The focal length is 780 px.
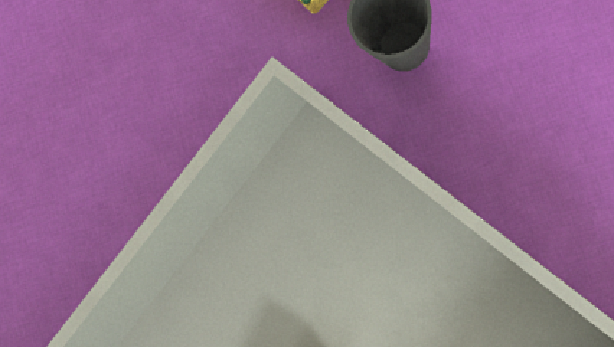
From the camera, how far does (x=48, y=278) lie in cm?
77.8

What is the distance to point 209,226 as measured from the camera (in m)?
0.74

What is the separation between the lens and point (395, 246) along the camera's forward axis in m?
0.70

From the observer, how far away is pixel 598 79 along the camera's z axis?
26.34 inches

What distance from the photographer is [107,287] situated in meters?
0.63

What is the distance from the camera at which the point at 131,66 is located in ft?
2.54

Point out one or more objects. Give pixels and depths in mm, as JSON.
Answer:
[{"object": "cup", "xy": [392, 20], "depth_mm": 700}]
